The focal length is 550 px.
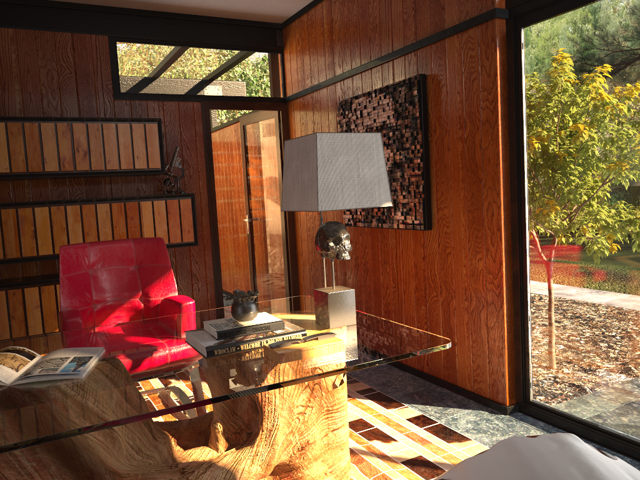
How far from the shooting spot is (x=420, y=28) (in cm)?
310

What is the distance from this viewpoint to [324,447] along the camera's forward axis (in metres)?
2.13

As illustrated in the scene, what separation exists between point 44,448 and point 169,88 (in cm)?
314

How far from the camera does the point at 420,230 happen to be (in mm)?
3181

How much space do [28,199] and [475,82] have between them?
9.95ft

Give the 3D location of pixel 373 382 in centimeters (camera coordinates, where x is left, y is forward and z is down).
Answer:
(-32, 335, 86)

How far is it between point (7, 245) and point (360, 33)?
8.67 feet

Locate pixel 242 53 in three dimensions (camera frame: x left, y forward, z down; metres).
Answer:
(0.64, 4.53, -1.52)

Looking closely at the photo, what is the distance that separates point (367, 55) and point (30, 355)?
105 inches

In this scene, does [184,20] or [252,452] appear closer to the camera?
[252,452]

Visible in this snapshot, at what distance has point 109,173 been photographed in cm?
380

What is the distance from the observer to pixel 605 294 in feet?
7.65

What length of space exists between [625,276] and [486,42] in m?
1.26

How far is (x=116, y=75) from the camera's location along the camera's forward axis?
4.07m

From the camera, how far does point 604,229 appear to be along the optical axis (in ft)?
7.59

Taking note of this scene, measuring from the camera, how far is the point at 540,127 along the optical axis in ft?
8.36

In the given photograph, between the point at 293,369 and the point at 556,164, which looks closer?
the point at 293,369

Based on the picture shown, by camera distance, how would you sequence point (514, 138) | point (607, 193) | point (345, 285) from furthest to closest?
point (345, 285), point (514, 138), point (607, 193)

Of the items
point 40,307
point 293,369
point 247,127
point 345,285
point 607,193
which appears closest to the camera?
point 293,369

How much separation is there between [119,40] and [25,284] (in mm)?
1869

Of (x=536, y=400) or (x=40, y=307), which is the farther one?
(x=40, y=307)

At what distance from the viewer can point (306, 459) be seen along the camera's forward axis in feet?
6.78

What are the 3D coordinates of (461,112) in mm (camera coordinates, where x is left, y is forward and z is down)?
(-735, 2877, -664)
